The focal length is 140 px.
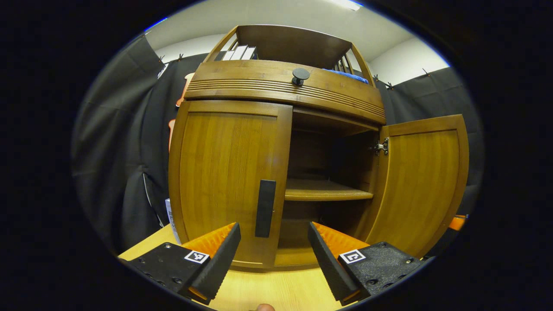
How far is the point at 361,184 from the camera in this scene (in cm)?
38.6

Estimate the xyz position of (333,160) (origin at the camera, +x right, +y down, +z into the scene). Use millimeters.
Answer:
(276, 17, 614)

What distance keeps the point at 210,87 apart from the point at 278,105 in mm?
176

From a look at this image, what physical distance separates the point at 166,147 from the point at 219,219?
0.714 meters

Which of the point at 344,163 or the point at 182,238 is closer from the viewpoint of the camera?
the point at 182,238

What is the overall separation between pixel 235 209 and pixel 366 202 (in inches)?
14.87

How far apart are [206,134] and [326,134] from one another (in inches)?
20.32

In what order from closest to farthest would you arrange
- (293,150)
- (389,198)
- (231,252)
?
1. (231,252)
2. (389,198)
3. (293,150)

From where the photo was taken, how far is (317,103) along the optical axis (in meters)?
0.284

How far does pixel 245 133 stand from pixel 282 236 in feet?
1.639

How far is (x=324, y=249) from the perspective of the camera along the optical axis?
3.23 inches

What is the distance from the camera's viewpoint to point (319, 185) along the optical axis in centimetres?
45.6

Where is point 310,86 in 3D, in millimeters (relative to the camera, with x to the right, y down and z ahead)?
(85, -198, 287)

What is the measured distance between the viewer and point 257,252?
0.283 m

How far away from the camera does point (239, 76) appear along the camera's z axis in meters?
0.276

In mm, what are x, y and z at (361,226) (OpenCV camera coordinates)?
(277, 251, 331)

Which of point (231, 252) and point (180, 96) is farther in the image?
point (180, 96)

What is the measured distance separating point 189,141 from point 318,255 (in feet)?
1.067

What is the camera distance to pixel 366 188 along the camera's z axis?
35.5cm

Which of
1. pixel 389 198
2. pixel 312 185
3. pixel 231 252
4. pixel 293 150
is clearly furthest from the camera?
pixel 293 150

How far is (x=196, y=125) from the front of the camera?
26.9cm

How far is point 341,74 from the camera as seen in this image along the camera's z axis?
0.973 feet

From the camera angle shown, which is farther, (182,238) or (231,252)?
(182,238)
